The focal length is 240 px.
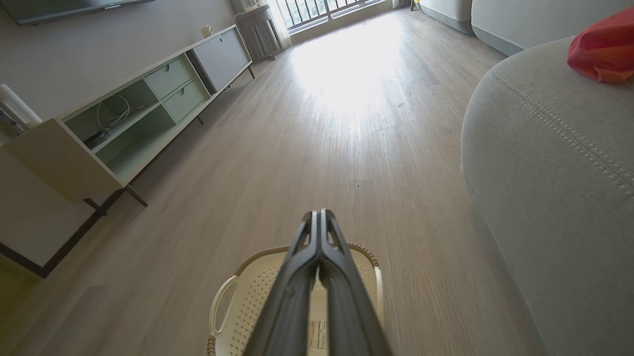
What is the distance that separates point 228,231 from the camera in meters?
0.86

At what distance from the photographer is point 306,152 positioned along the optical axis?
1.08 metres

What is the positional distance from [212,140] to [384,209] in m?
1.32

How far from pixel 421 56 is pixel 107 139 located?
1.73m

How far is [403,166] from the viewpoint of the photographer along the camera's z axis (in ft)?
2.61

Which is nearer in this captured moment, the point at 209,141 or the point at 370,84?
the point at 370,84

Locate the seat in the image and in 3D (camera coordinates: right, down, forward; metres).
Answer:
(544, 163), at (0.252, -0.015, 0.262)

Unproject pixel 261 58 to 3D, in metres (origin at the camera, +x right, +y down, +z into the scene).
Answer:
(-0.723, -1.581, 3.224)

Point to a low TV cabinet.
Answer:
[124,123]

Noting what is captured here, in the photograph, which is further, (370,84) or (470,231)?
(370,84)

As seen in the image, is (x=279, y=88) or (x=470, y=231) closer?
(x=470, y=231)

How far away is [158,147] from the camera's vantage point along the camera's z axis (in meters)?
1.31

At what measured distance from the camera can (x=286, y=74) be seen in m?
2.29

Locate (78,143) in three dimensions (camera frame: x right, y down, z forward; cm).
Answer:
(-94.6, -13.4, 93.8)

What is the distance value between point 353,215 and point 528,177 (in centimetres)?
46.7

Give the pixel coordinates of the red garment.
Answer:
(601, 49)

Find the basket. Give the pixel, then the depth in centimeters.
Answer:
[247, 287], 49.5 centimeters

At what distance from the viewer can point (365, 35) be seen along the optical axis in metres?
2.39

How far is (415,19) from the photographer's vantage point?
220.9cm

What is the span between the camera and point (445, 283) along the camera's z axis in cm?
49.5

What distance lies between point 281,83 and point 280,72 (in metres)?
0.41
